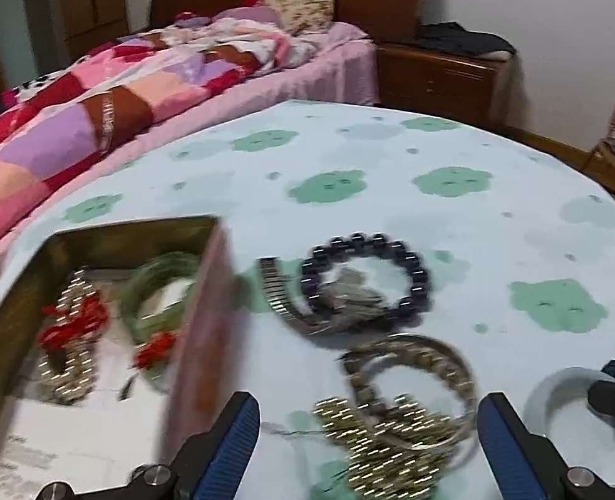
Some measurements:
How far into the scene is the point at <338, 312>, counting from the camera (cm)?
around 20.3 centimeters
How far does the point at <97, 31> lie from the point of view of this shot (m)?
around 2.578 meters
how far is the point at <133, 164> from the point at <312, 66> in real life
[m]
around 1.091 meters
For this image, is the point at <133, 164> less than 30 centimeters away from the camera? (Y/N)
N
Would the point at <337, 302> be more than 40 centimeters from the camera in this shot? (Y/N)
N
